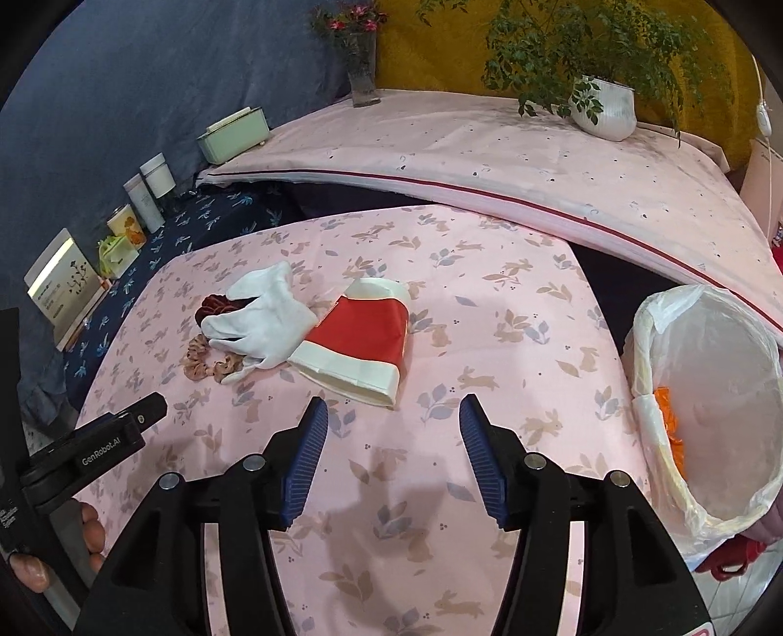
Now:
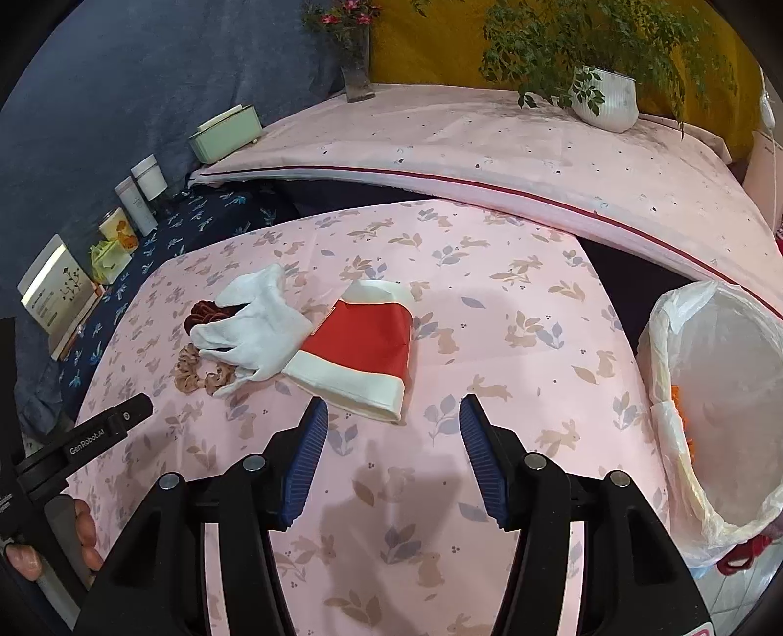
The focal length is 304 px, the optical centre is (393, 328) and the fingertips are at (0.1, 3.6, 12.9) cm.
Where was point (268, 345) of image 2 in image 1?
[275, 335]
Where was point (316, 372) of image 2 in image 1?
[319, 360]
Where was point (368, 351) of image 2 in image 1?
[367, 341]
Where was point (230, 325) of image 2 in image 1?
[240, 316]
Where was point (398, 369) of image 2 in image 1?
[394, 358]
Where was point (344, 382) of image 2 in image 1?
[344, 369]
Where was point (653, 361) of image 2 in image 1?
[635, 358]
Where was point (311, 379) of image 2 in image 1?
[315, 366]
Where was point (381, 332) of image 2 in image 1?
[379, 325]
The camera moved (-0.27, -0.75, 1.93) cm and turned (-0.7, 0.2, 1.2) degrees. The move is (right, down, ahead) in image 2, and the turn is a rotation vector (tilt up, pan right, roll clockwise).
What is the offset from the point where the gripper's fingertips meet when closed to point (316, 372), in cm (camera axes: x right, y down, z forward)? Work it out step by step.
Same point in image 1: (319, 360)
Lens distortion: too large to triangulate
Estimated depth ≈ 18.6 cm
Right of the camera = (x − centre x) × depth / focal length = (316 − 393) × 18.6 / 304 = -4.7 cm
Down from the camera = (y − centre y) × depth / focal length = (372 − 328) × 18.6 / 304 = 2.7 cm
From the fingertips = (right, down, depth) − fingertips = (-4.7, 2.7, 18.6) − (0.1, 3.6, 12.9) = (-4.8, -0.9, 5.7) cm
Between the fingers? no
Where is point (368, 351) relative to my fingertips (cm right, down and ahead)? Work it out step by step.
Same point in image 1: (367, 341)
Lens distortion: small
Without the rotation = (367, 341) rotated by (0.7, -0.2, -1.2) degrees = (366, 338)
Disparity in y = 338 − 351 = -13 px
Pixels from centre = 338 − 328 = 10 px
Depth = (focal length × move down − pixels from centre × move ahead) / disparity = (304 × (-0.75) − 10 × 1.93) / (-13) = (-228 − 19.3) / (-13) = -247.3 / (-13) = 19.0 cm
Right of the camera = (x − centre x) × depth / focal length = (368 − 393) × 19.0 / 304 = -1.6 cm
Down from the camera = (y − centre y) × depth / focal length = (351 − 328) × 19.0 / 304 = 1.4 cm
From the fingertips = (right, down, depth) − fingertips = (-1.6, 1.4, 19.0) − (0.1, 3.6, 12.9) = (-1.7, -2.2, 6.1) cm
Between the fingers? no
